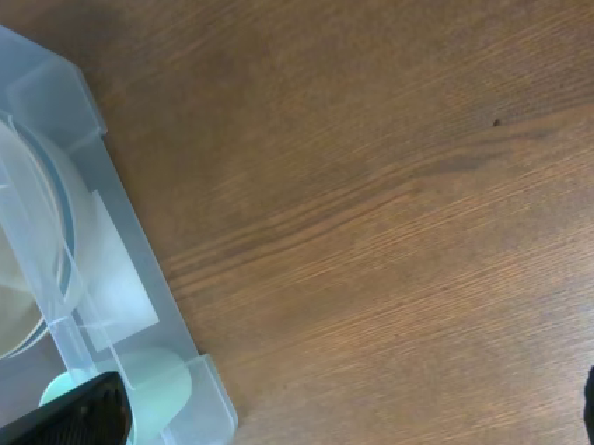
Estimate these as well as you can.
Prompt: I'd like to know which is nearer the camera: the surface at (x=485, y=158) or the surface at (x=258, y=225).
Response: The surface at (x=485, y=158)

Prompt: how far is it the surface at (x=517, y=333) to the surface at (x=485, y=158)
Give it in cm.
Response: 12.8 cm

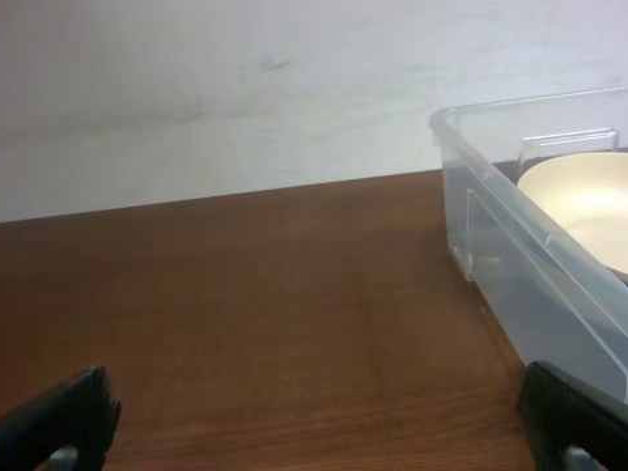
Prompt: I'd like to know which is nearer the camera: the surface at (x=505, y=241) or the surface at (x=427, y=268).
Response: The surface at (x=505, y=241)

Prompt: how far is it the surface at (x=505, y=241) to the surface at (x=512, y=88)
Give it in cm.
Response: 38.6 cm

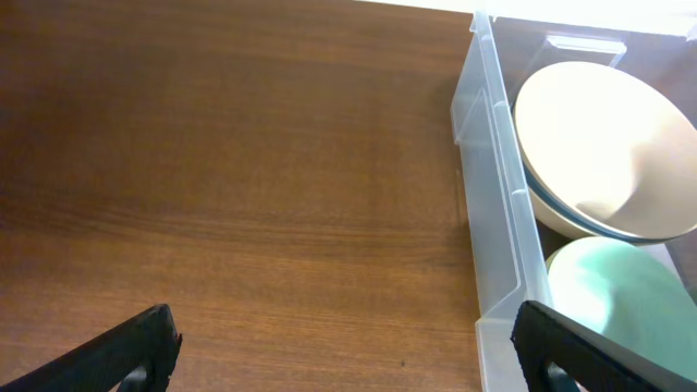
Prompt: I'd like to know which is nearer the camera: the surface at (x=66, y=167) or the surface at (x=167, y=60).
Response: The surface at (x=66, y=167)

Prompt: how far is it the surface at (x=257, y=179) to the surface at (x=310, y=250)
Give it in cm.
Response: 10.1 cm

